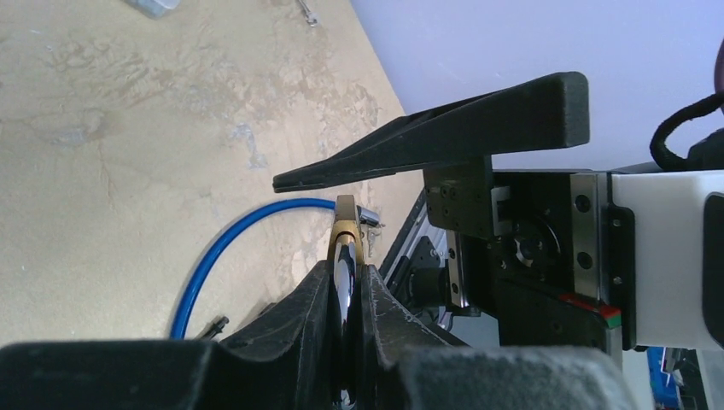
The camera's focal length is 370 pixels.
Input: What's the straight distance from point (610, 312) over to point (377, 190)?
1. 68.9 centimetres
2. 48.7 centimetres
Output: 2. 48.7 centimetres
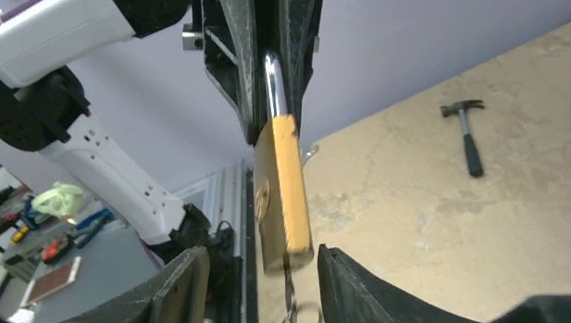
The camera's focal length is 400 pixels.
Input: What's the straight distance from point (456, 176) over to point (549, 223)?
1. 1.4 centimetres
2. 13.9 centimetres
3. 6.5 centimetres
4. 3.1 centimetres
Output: 2. 13.9 centimetres
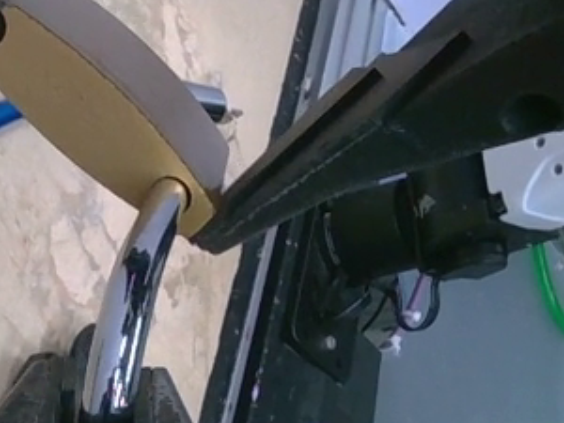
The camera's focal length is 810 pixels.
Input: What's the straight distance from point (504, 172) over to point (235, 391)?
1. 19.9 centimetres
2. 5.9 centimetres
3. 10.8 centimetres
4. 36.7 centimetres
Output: 1. 19.9 centimetres
